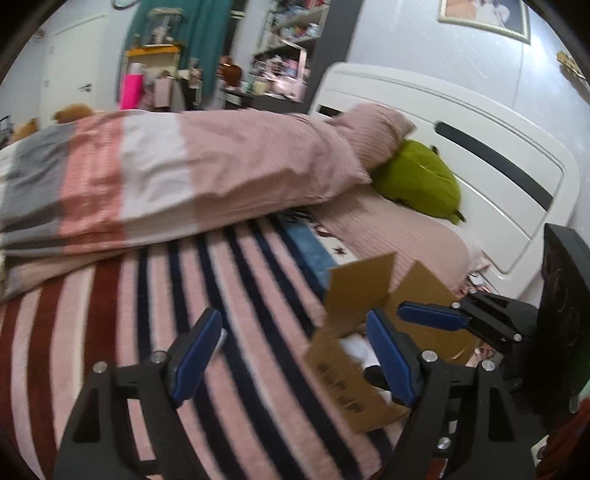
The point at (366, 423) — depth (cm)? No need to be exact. Somewhere near 21 cm.
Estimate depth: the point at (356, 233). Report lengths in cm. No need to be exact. 55 cm or so.
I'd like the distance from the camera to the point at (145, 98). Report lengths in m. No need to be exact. Estimated at 1.56 m.
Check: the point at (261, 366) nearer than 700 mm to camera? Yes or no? yes
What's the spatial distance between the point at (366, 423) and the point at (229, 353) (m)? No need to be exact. Around 0.22 m.
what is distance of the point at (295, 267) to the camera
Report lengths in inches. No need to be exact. Maybe 19 in.
